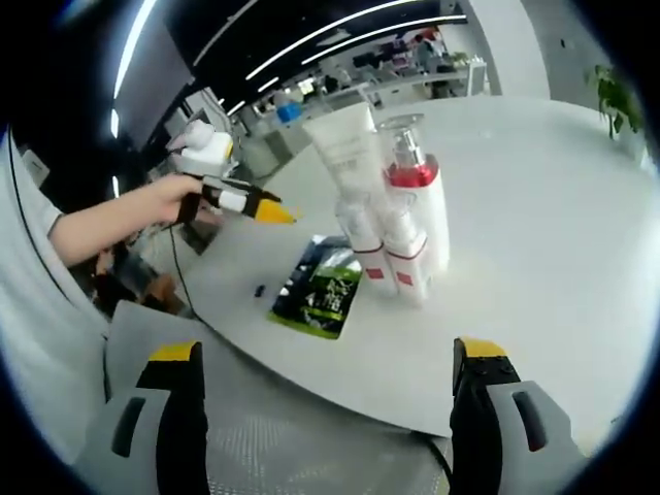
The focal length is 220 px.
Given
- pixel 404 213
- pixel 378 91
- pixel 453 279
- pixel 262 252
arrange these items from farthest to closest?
pixel 378 91
pixel 262 252
pixel 453 279
pixel 404 213

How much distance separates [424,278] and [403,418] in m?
0.125

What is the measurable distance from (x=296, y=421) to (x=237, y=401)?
90 millimetres

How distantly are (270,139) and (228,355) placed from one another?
3.491m

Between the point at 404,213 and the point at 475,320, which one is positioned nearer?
the point at 404,213

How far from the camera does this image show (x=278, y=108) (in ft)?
8.599

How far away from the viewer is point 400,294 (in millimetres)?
209

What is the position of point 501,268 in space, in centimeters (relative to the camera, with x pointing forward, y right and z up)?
(18.3, 19.1, -2.2)

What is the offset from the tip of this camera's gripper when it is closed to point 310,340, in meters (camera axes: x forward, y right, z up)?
(0.108, -0.030, -0.051)

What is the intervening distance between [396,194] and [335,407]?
0.198 meters

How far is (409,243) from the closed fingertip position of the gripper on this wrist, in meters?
0.079

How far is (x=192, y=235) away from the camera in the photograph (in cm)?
172.1

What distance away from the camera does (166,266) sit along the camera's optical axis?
1.490 meters

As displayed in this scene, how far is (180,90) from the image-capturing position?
0.386m

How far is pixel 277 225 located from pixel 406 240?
0.376 metres

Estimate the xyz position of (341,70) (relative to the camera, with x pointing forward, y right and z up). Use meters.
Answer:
(3.274, 0.297, 3.521)

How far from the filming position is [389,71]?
288.2 centimetres

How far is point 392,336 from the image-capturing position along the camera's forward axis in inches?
7.78

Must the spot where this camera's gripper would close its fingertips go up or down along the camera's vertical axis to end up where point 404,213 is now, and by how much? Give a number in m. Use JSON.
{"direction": "up", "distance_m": 0.078}

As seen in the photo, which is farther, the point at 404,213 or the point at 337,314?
the point at 337,314

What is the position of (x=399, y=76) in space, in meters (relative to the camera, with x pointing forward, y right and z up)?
(2.897, 1.318, 3.108)

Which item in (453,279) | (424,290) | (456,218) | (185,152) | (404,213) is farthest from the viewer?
(456,218)

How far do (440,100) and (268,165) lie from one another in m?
3.073

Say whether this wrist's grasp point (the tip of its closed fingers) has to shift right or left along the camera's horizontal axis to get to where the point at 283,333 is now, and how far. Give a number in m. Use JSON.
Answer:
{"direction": "left", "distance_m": 0.067}

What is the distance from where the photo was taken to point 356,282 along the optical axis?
266 millimetres

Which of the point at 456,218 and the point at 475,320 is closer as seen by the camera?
the point at 475,320

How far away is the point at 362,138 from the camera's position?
15.3 centimetres
